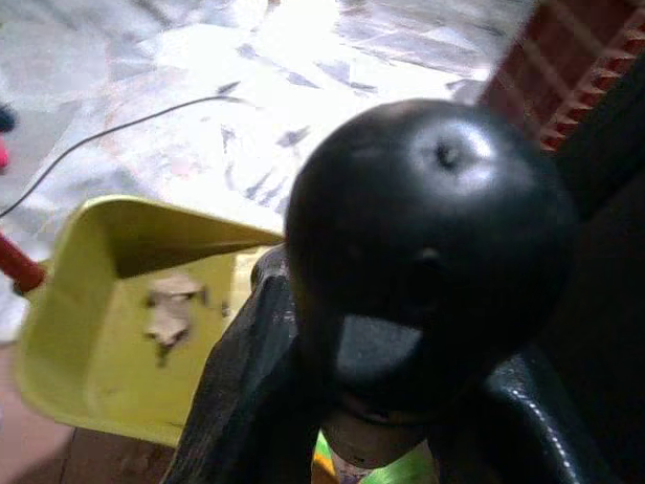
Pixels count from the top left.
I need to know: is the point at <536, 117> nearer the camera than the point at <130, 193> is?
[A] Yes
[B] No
A
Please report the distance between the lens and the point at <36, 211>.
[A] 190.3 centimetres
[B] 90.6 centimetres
B
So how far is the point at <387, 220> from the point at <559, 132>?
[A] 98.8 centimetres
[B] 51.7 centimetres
B
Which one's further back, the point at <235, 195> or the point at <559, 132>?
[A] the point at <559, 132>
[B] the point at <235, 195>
B
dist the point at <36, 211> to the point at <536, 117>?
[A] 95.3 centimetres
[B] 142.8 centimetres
A
